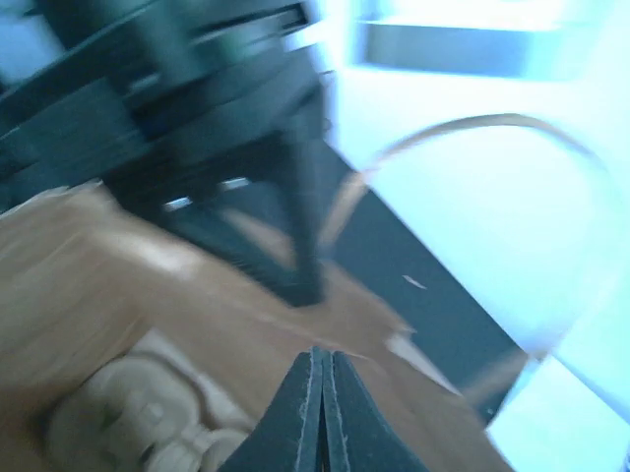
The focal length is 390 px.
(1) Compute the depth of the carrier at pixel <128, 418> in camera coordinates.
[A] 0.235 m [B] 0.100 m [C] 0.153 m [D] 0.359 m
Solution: D
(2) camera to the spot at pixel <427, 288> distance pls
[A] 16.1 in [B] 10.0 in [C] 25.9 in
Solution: C
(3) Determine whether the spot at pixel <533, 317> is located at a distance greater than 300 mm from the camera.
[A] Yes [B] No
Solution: A
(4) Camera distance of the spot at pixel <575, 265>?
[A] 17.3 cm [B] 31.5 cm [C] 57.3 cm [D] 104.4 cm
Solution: C
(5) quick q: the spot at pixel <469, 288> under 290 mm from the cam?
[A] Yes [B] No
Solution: B
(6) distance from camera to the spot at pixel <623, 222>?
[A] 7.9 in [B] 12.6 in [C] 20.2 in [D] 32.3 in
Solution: C
